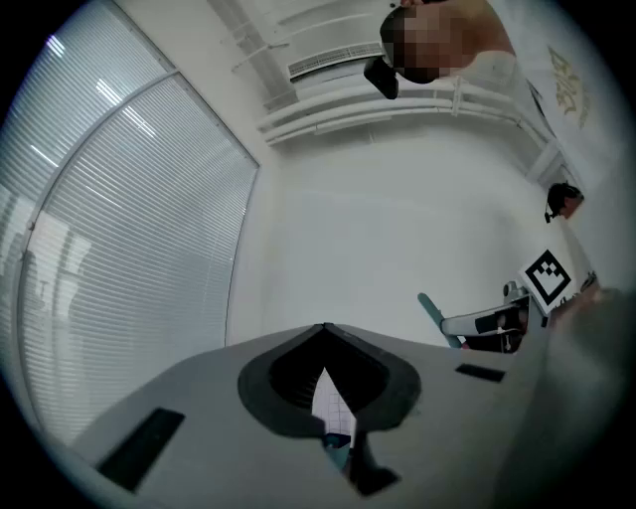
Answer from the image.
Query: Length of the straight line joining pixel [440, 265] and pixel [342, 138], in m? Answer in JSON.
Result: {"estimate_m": 1.605}
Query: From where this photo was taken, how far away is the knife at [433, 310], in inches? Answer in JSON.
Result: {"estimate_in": 7.5}
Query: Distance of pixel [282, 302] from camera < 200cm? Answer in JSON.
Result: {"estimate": true}
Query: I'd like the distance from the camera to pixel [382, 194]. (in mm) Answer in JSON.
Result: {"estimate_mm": 1077}
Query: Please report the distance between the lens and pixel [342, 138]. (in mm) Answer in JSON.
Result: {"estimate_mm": 1443}
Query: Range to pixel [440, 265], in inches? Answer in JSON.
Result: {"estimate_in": 31.1}
